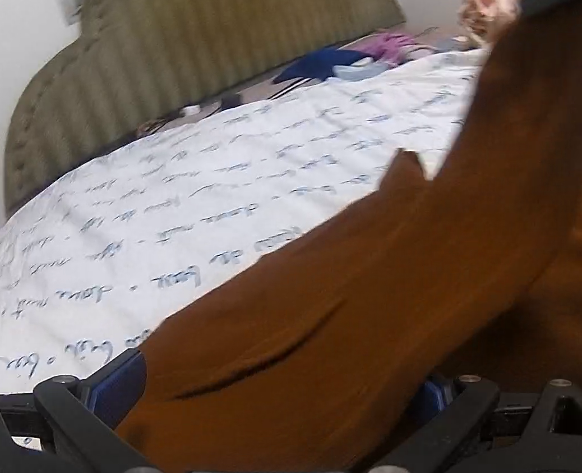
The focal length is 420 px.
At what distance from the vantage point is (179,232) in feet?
1.17

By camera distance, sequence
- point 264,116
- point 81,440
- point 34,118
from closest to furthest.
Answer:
point 81,440
point 264,116
point 34,118

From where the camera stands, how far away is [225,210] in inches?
14.76

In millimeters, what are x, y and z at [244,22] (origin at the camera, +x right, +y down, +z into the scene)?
(-154, -757, 1344)

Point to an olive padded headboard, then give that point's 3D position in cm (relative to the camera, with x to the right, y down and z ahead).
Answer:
[216, 21], at (-24.0, -72.1, 126.0)

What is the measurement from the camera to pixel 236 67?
4.443 ft

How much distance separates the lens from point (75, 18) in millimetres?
977

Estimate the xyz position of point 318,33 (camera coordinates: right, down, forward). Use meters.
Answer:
(0.125, -0.851, 1.619)

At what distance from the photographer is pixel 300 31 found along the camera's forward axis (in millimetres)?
1545

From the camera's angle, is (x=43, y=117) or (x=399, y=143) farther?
(x=43, y=117)

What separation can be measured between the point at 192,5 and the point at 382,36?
60.7cm

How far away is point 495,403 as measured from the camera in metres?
0.09

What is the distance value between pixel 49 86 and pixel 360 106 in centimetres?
85.8

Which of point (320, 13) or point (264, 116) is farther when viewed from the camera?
point (320, 13)

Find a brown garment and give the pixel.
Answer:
[384, 296]

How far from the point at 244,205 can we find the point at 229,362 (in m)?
0.20

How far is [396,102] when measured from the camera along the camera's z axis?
0.52 meters

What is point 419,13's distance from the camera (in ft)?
6.76

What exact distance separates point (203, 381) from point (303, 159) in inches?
11.97
